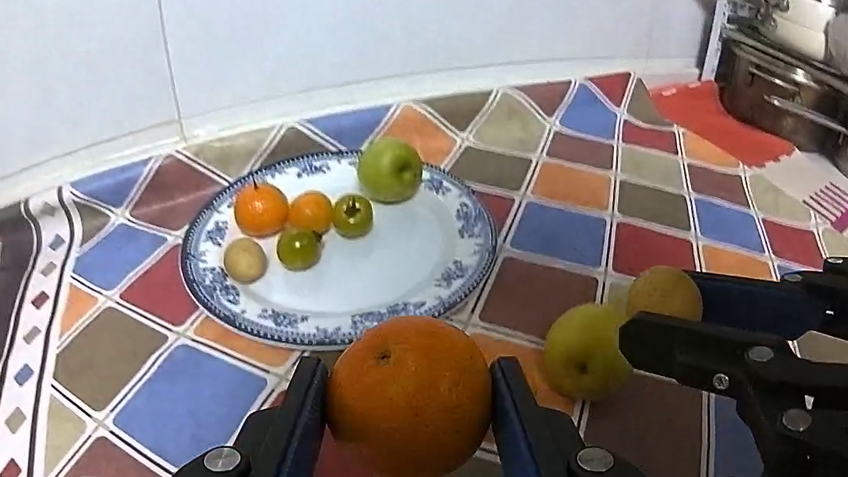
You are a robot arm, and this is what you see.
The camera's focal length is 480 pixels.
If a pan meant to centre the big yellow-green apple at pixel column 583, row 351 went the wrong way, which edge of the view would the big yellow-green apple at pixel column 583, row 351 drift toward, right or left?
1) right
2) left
1
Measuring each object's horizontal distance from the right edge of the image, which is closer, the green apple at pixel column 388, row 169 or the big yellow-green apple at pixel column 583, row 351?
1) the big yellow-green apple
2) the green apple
1
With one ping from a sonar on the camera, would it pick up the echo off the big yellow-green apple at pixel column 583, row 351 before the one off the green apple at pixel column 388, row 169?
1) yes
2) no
1
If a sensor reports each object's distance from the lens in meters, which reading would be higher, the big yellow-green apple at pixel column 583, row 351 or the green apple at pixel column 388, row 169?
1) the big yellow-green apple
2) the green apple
2
